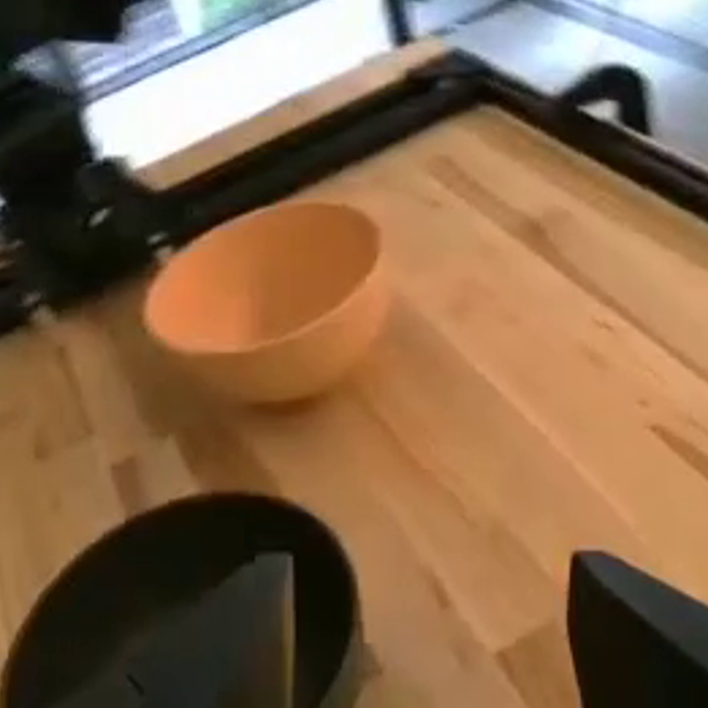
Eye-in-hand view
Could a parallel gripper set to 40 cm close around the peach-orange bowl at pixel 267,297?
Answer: yep
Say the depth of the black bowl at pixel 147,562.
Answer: That's 41.5 cm.
